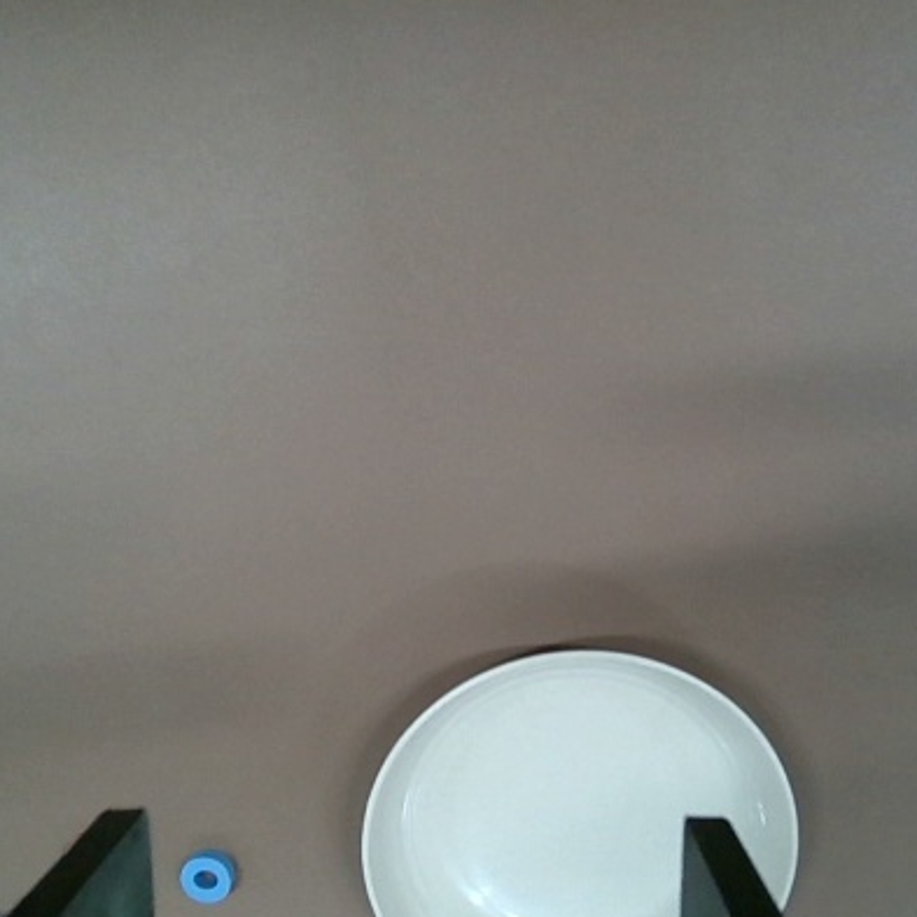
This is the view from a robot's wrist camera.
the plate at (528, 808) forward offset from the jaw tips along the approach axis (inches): 9.9
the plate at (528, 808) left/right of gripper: right
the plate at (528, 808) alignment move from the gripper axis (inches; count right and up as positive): 1.3, -4.4
